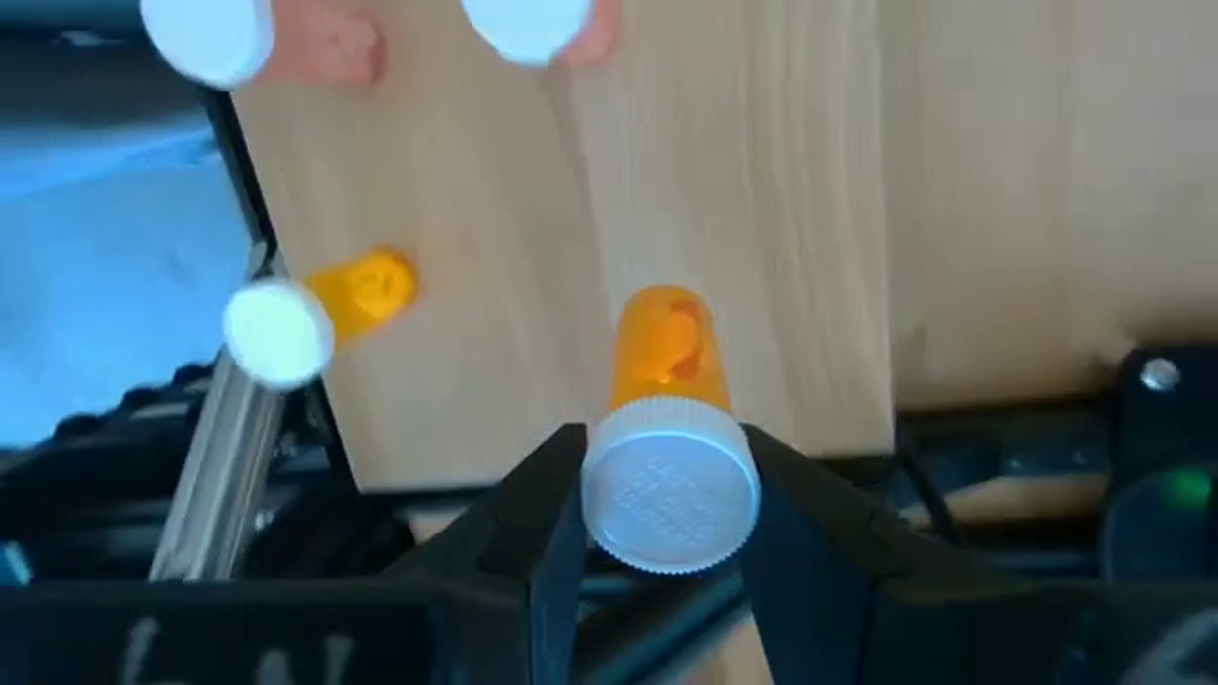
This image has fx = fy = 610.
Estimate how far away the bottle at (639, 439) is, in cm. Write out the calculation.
Actual size ≈ 2.2 cm
Edges: (587, 455), (729, 412)
Apparent size = √((729 - 587)² + (455 - 412)²) = 148 px
Distance from the camera = focal length · actual size / apparent size = 610 · 2.2 / 148 = 9.1 cm
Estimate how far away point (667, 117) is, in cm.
17.2
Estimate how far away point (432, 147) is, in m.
0.186
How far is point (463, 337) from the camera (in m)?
0.207
